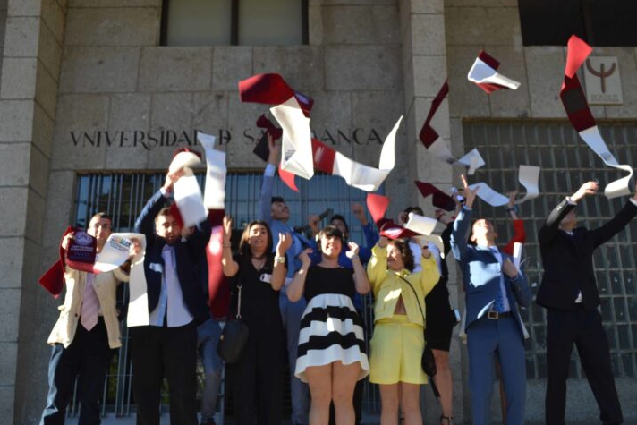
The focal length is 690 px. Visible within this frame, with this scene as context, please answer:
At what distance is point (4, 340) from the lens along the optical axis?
752 centimetres

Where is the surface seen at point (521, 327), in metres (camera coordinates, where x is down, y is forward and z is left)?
(0.96, 5.76, -1.70)

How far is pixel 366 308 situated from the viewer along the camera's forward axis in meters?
8.50

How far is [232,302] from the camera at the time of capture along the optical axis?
552cm

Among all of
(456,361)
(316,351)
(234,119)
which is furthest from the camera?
(234,119)

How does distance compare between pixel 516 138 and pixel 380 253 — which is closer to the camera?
pixel 380 253

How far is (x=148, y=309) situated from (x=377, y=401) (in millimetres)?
3816

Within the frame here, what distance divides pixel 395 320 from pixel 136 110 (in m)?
5.19

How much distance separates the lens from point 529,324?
847cm

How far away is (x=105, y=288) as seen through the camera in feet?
19.1

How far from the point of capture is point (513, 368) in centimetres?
558

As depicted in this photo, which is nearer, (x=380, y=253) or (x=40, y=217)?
(x=380, y=253)

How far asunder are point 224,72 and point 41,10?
2369 mm

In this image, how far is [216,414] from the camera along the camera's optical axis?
7771mm

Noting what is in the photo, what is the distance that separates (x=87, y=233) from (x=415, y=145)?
3943 mm

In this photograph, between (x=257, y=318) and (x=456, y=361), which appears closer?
(x=257, y=318)

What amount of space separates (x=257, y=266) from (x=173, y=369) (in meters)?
1.05

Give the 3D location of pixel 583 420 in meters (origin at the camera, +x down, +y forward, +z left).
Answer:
(2.40, 7.93, -3.06)

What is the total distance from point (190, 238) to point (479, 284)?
2.44 meters

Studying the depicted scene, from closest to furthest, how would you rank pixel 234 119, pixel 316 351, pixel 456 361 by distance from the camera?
pixel 316 351
pixel 456 361
pixel 234 119

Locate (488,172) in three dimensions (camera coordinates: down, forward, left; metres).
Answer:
(-0.53, 9.04, -2.24)

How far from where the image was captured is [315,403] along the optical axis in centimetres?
517

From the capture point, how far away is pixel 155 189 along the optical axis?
8894 millimetres
